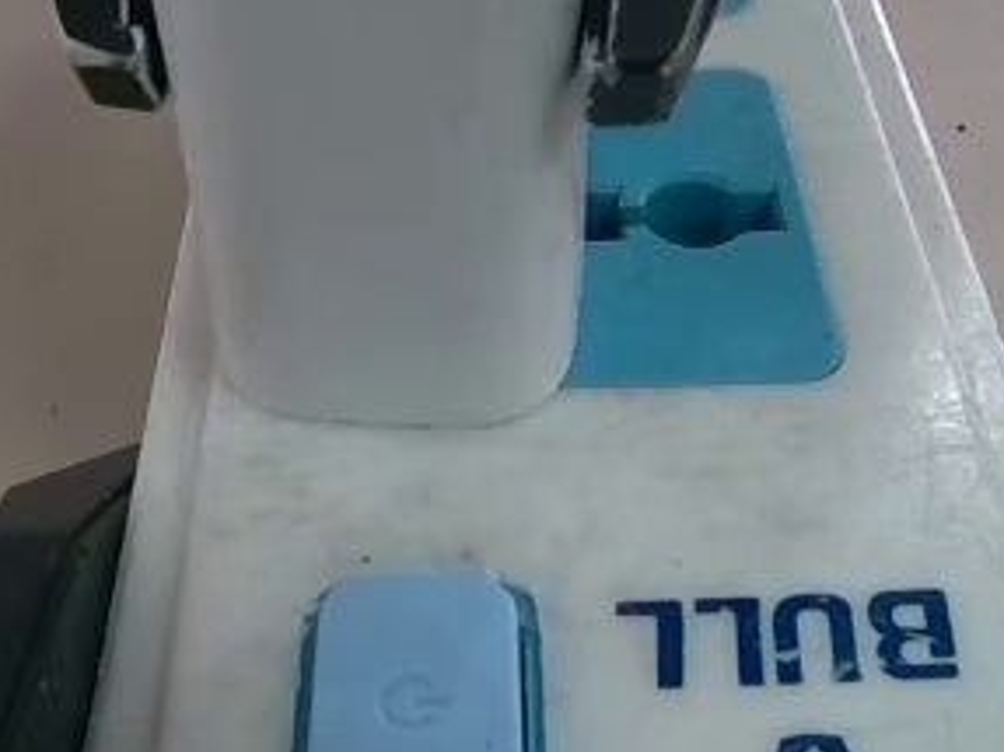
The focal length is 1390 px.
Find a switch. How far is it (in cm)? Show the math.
Pixel: (418, 739)
Opposite edges: (302, 745), (526, 745)
Size in pixels = 526 − 302 = 224 px
Physical size ≈ 1.2 cm
Depth = focal length × physical size ÷ size in pixels = 1390 × 1.2 ÷ 224 = 7.4 cm
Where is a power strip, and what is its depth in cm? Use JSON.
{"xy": [711, 687], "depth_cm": 7.8}
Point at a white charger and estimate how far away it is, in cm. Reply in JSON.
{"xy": [358, 61], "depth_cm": 6.8}
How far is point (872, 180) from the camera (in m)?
0.11
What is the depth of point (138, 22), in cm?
7.5
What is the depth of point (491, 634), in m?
0.08
